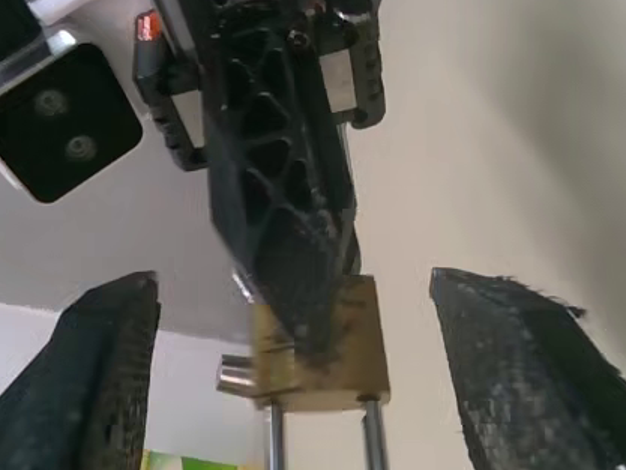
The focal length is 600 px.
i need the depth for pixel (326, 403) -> about 10.5 centimeters
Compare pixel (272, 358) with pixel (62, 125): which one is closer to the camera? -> pixel (272, 358)
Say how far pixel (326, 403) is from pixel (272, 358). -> about 1.3 centimeters
